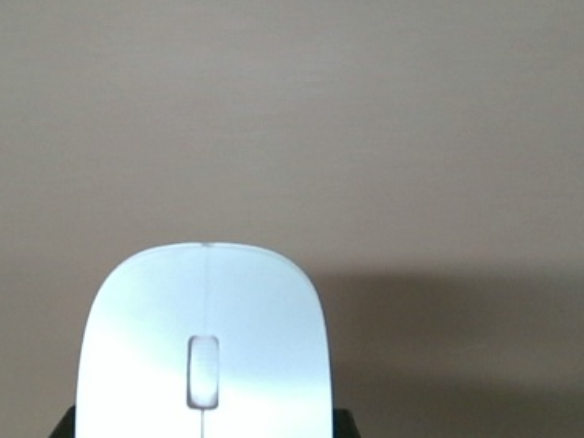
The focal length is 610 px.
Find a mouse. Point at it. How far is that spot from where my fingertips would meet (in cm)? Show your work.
Where the fingertips would meet: pixel (208, 437), depth: about 16.4 cm
Mouse: pixel (204, 401), depth: about 13.3 cm
Ahead = object depth - fingertip depth = 13.3 - 16.4 = -3.1 cm
Right of the fingertips: about 0.1 cm
Down from the fingertips: about -2.0 cm
Straight-line distance = sqrt(ahead^2 + right^2 + down^2) = sqrt((-3.1)^2 + 0.1^2 + (-2.0)^2) = 3.7 cm
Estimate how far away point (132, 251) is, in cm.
29.4
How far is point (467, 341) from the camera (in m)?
0.270
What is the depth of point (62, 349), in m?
0.305
